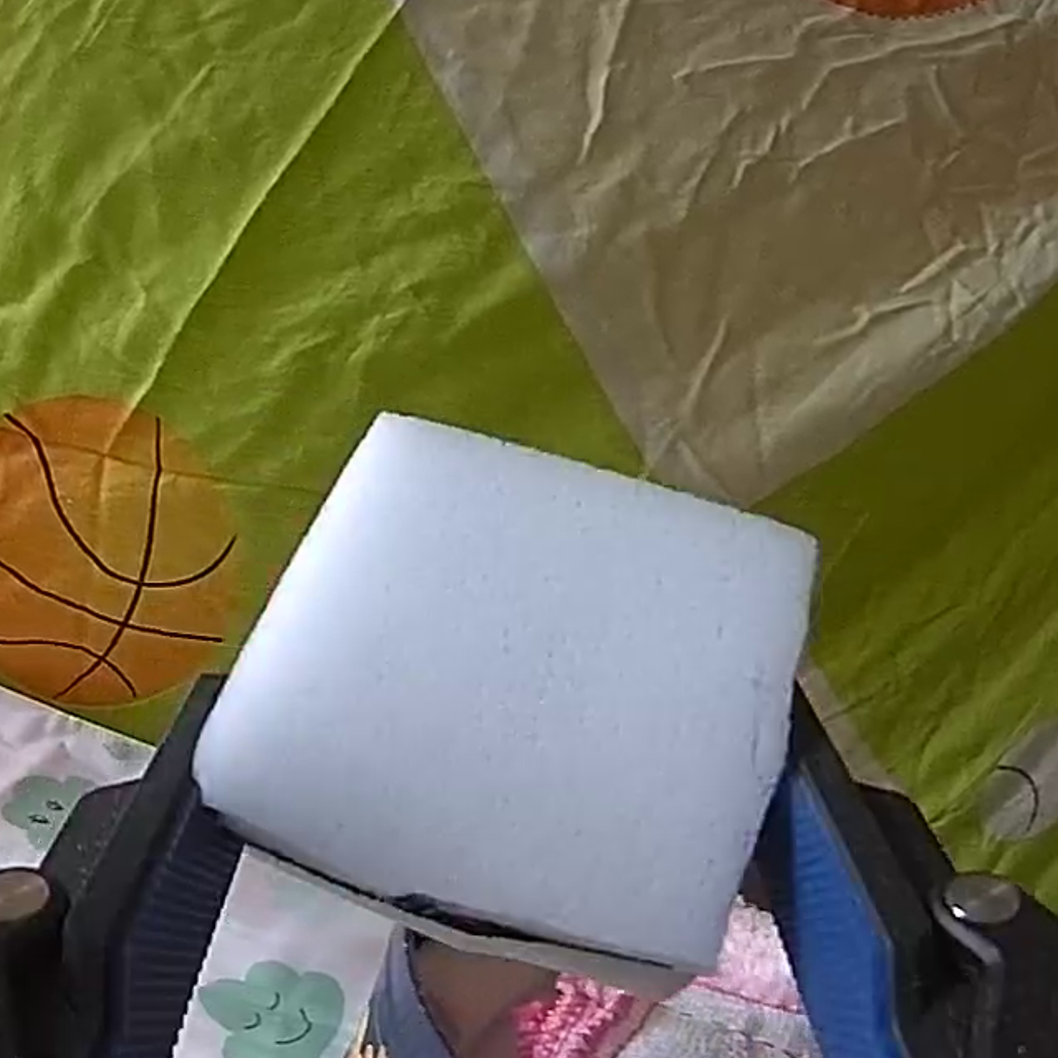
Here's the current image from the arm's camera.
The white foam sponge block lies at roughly 10.1 centimetres from the camera.
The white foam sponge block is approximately 5.7 centimetres in width.
